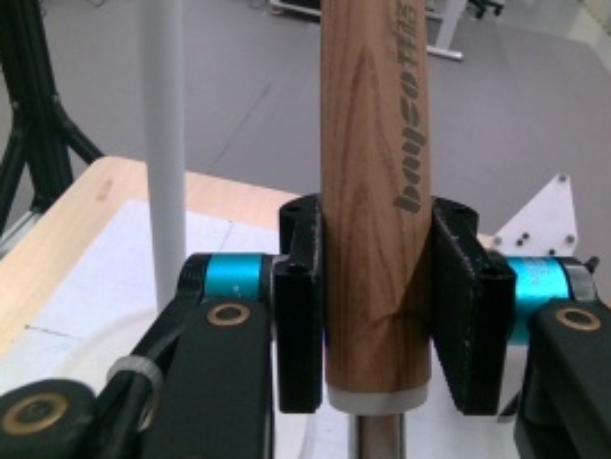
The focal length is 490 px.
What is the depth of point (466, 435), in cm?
42.4
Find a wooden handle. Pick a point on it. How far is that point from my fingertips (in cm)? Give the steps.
Where the fingertips would meet: pixel (372, 244), depth ≈ 11.2 cm
Wooden handle: pixel (375, 162), depth ≈ 9.1 cm
Ahead = object depth − fingertip depth = 9.1 − 11.2 = -2.1 cm
Right of the fingertips ≈ -0.1 cm
Down from the fingertips ≈ -1.6 cm
Total distance = √(ahead² + right² + down²) = √((-2.1)² + (-0.1)² + (-1.6)²) = 2.6 cm
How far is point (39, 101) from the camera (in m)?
1.22
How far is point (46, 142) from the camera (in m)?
1.28
